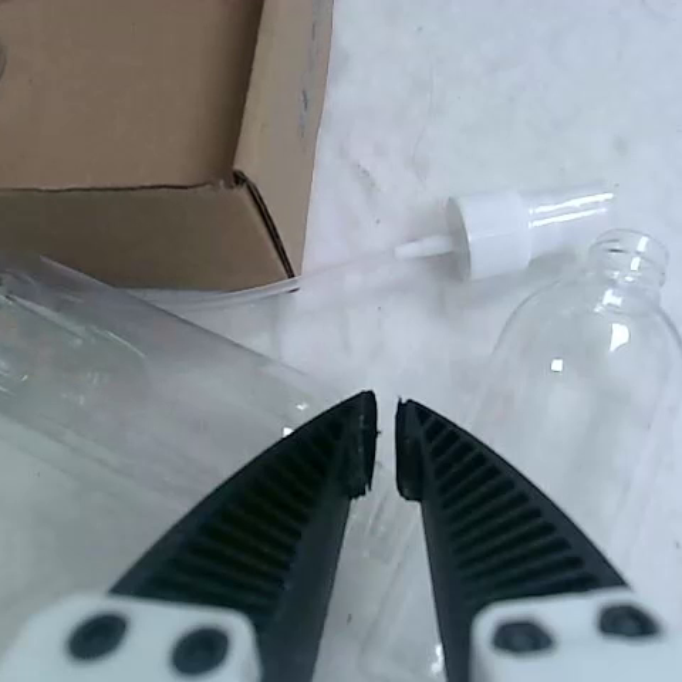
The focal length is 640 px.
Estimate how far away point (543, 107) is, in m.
0.205
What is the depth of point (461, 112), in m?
0.205
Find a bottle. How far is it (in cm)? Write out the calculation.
Position in the image: (581, 387)
Endpoints: (493, 355), (672, 410)
Apparent size = sqrt((672 - 493)**2 + (410 - 355)**2) = 187 px
Actual size ~ 4.8 cm
Depth = focal length * actual size / apparent size = 640 * 4.8 / 187 = 16.4 cm
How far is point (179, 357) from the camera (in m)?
0.171
